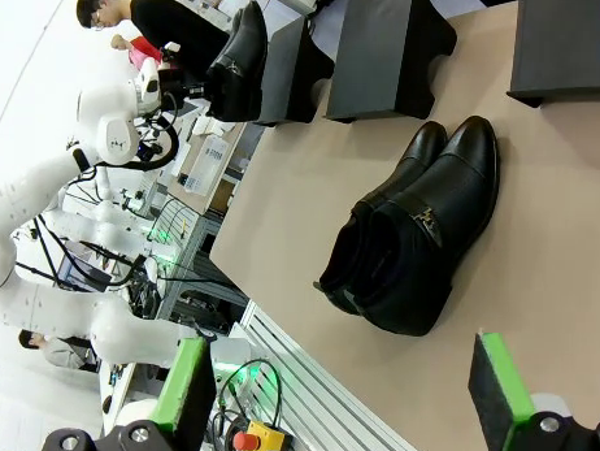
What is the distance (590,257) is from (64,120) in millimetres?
5057

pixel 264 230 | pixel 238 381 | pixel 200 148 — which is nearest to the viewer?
pixel 264 230

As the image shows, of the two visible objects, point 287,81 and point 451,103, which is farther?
point 287,81

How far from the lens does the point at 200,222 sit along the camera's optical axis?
2153mm

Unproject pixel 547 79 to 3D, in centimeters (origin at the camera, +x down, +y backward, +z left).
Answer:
(-14.4, -40.6, -24.3)

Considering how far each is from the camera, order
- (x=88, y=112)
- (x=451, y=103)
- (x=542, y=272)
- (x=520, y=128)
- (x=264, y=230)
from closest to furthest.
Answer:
(x=542, y=272) → (x=520, y=128) → (x=451, y=103) → (x=88, y=112) → (x=264, y=230)

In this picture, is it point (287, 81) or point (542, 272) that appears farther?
point (287, 81)

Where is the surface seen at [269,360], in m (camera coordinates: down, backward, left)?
(0.312, -1.061, 0.072)

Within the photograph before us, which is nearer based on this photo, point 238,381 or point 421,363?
point 421,363

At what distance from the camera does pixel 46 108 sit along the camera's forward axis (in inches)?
171.33

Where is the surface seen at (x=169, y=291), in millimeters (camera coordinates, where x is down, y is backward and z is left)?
(311, -2149, 614)

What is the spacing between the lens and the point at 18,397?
367.0cm

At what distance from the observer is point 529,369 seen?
383 mm

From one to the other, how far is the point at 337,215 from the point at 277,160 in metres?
0.375

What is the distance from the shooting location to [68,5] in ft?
13.407

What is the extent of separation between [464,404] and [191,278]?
1.880 m

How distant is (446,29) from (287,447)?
81.6 centimetres

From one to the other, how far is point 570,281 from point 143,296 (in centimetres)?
239.8

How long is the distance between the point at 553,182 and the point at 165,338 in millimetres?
887

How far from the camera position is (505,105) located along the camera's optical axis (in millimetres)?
533

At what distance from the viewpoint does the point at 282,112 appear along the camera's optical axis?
3.316 feet

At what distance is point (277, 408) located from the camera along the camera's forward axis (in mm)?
956

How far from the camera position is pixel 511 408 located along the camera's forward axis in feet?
0.317
